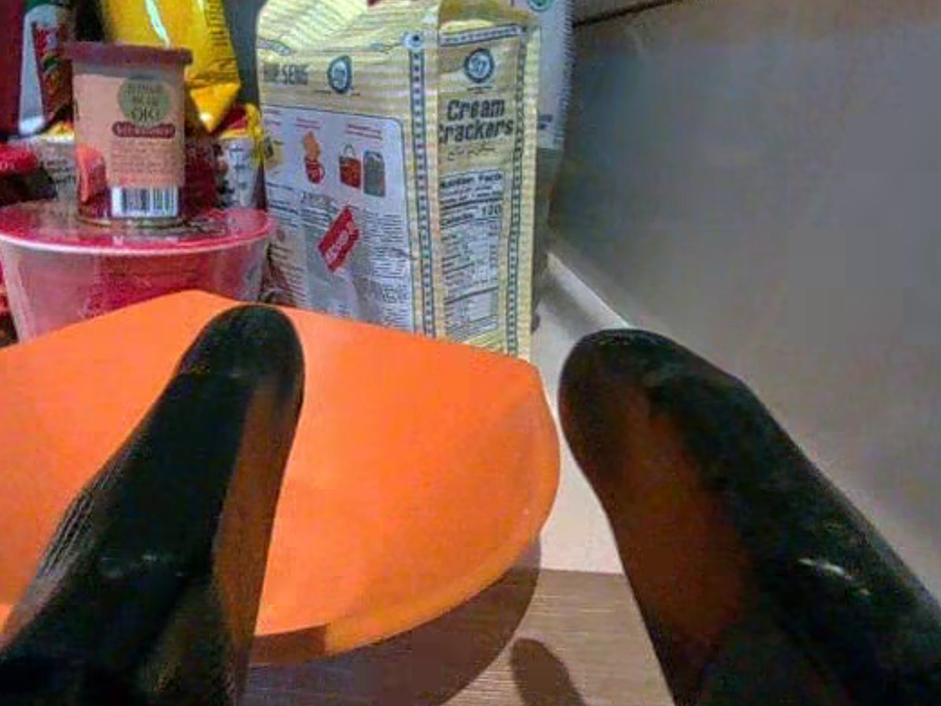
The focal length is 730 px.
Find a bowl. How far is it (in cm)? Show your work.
Location: (71, 269)
Endpoints: (3, 275), (270, 229)
Apparent size = √((270 - 3)² + (275 - 229)²) = 271 px
Actual size ≈ 11.8 cm
Distance = focal length × actual size / apparent size = 730 × 11.8 / 271 = 31.8 cm
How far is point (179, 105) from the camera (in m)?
0.34
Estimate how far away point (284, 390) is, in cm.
9.1
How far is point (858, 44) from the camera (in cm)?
20.7
